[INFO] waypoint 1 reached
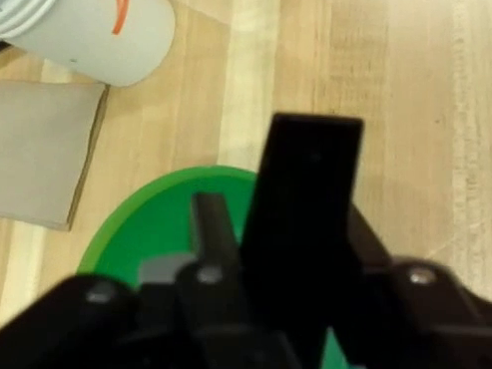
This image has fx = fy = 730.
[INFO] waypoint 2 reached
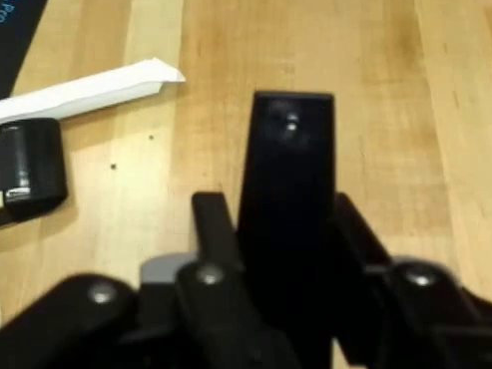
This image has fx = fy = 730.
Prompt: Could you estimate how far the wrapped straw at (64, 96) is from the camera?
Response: Its depth is about 31.7 cm.

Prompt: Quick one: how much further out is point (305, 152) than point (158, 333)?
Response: 3.7 cm more distance.

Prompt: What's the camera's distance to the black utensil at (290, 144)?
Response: About 15.5 cm.

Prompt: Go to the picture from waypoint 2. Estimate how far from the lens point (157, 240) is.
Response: That's 29.3 cm.

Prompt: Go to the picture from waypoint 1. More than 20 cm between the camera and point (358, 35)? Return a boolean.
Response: true

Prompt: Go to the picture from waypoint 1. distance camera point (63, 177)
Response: Close to 39.9 cm.

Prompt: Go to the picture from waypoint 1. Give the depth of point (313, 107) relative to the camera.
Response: I'd say 33.3 cm.

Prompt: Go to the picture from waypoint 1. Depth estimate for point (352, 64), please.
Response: Roughly 32.9 cm from the viewpoint.

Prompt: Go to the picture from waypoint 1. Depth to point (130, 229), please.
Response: Its depth is about 29.8 cm.

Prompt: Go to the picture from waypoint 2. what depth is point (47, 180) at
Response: That's 29.7 cm.

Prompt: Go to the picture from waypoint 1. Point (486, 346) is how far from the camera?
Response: About 10.6 cm.

